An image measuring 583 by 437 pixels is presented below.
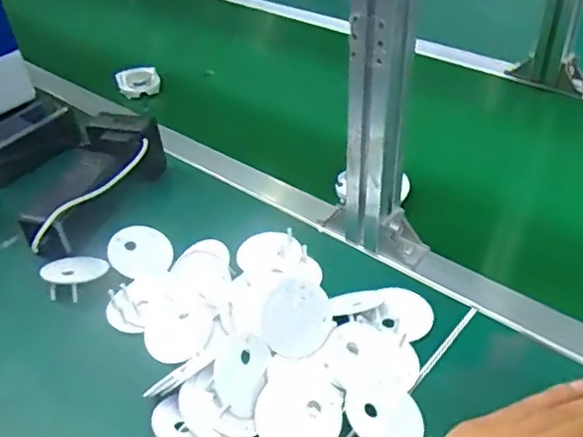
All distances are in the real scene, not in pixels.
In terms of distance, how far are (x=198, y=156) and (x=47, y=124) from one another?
0.181m

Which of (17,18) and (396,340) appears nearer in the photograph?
(396,340)

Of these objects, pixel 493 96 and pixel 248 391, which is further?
pixel 493 96

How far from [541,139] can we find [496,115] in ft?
0.286

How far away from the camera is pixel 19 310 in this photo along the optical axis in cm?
57.5

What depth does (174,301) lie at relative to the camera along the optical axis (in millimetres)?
543

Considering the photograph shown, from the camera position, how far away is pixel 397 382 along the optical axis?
48.2cm

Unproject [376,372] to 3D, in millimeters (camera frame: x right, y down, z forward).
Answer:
(67, 121, 481)

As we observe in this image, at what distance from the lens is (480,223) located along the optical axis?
977 mm

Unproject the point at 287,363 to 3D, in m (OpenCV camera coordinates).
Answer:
(-0.003, 0.114, 0.484)

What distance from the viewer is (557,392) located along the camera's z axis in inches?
13.90

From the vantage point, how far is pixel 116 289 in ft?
1.816

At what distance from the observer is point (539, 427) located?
32.3 cm

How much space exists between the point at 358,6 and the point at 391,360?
27.9 centimetres

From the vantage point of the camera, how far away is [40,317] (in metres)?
0.566

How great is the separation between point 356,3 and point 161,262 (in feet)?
0.970

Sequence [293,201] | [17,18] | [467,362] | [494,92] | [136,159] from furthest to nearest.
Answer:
1. [17,18]
2. [494,92]
3. [293,201]
4. [136,159]
5. [467,362]

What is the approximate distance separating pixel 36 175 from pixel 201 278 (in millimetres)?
265

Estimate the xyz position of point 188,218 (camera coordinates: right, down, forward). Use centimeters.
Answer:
(-11.7, 0.1, 69.0)

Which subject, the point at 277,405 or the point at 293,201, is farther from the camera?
the point at 293,201

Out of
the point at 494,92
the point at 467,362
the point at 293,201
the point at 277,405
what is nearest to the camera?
the point at 277,405

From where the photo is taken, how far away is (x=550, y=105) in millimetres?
886

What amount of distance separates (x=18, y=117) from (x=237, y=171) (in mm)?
271
